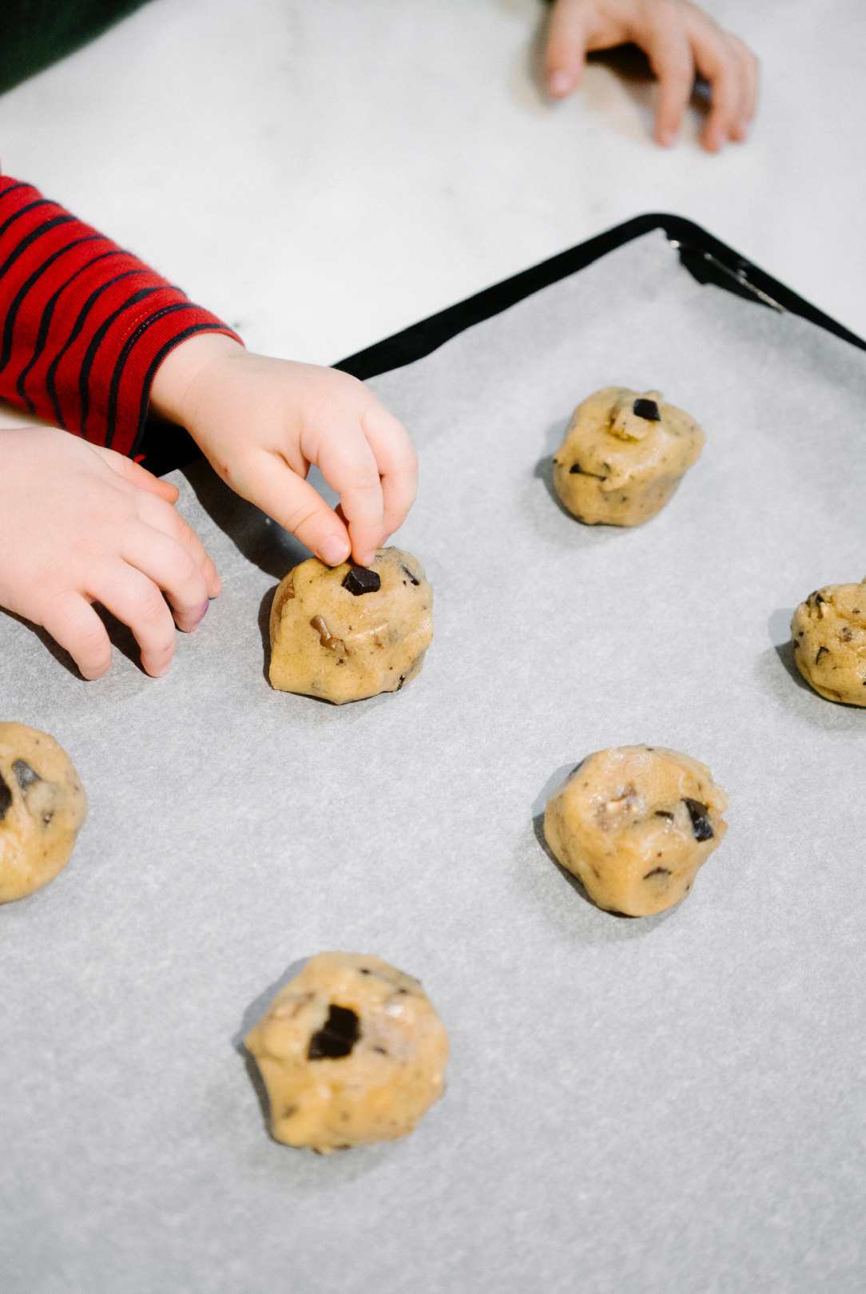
[request] how wide the cookie dough ball with chocolate chunk near (x=350, y=1053) is? Reply in plain English.
[reply] It measures about 4.7 centimeters.
[request] How far from the camera would you say the cookie dough ball with chocolate chunk near (x=350, y=1053) is? Reply in plain English.
[reply] It's 29.6 centimeters away.
